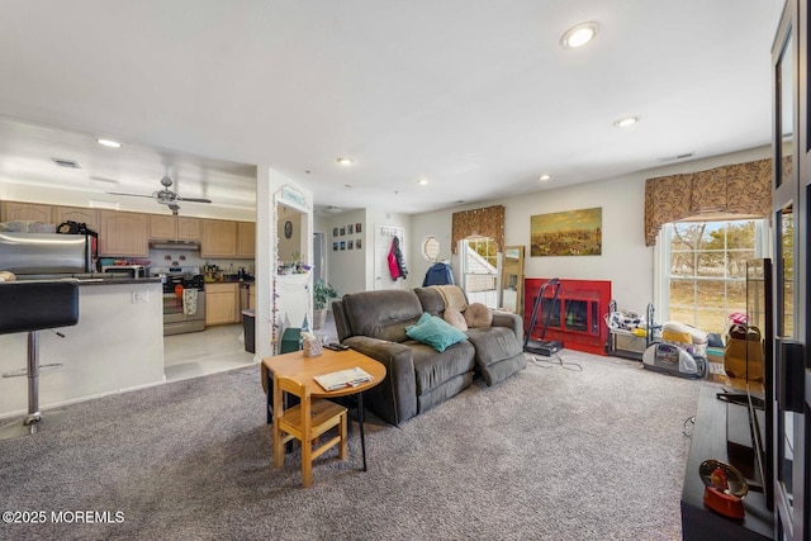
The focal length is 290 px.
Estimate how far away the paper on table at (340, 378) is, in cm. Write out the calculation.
Edges: (319, 385), (370, 374)
Physical size ≈ 30.5 cm
Apparent size = √((370 − 319)² + (385 − 374)²) = 52 px
Depth = focal length × physical size / apparent size = 290 × 30.5 / 52 = 170.1 cm
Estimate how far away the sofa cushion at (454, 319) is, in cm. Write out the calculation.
Edges: (443, 314), (468, 327)
Physical size ≈ 32.4 cm
Apparent size = √((468 − 443)² + (327 − 314)²) = 28 px
Depth = focal length × physical size / apparent size = 290 × 32.4 / 28 = 335.6 cm
